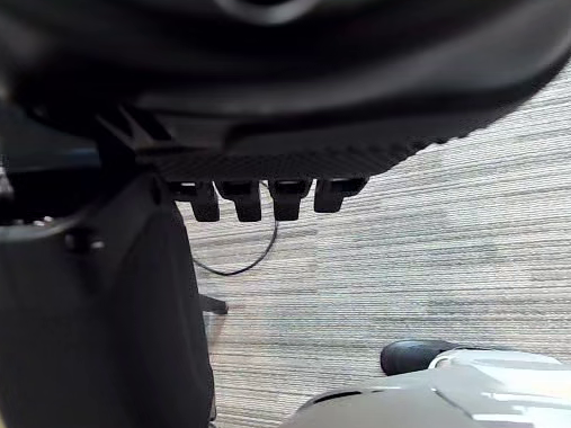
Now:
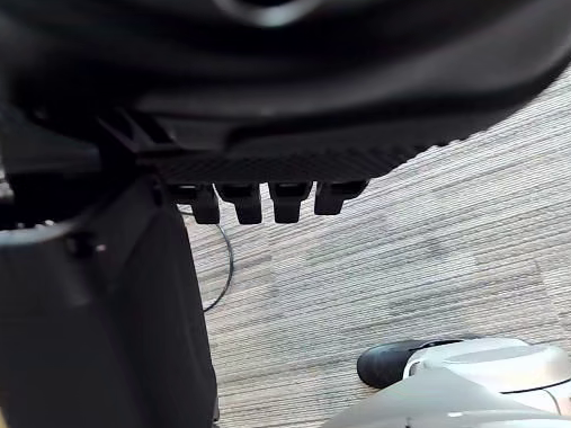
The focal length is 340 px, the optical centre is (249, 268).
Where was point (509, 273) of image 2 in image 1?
[563, 295]
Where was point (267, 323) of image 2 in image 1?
[299, 296]
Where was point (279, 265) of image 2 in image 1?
[324, 241]
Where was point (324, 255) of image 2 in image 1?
[373, 239]
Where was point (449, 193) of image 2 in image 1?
[521, 201]
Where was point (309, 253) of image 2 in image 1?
[357, 235]
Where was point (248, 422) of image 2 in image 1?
[261, 385]
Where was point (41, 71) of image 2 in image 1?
on the gripper
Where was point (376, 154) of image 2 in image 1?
on the gripper
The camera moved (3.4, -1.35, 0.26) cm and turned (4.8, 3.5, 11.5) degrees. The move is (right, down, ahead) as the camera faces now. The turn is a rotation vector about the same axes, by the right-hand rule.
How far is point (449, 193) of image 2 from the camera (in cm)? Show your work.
Match in image 1: (521, 201)
Lens distortion: small
With the camera's turn undone = (521, 201) rotated by (-4.8, -3.5, -11.5) degrees = (469, 185)
Disparity in x = 469 - 449 = 20 px
Pixels from centre = 469 - 249 = 220 px
Depth = (focal length × move right - pixels from centre × move ahead) / disparity = (340 × 3.4 - 220 × 0.26) / 20 = (1156 - 57.2) / 20 = 1098.8 / 20 = 54.9 cm
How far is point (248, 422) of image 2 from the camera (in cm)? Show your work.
Match in image 1: (261, 385)
Lens distortion: small
With the camera's turn undone = (261, 385) rotated by (-4.8, -3.5, -11.5) degrees = (267, 415)
Disparity in x = 267 - 248 = 19 px
Pixels from centre = 267 - 249 = 18 px
Depth = (focal length × move right - pixels from centre × move ahead) / disparity = (340 × 3.4 - 18 × 0.26) / 19 = (1156 - 4.68) / 19 = 1151.32 / 19 = 60.6 cm
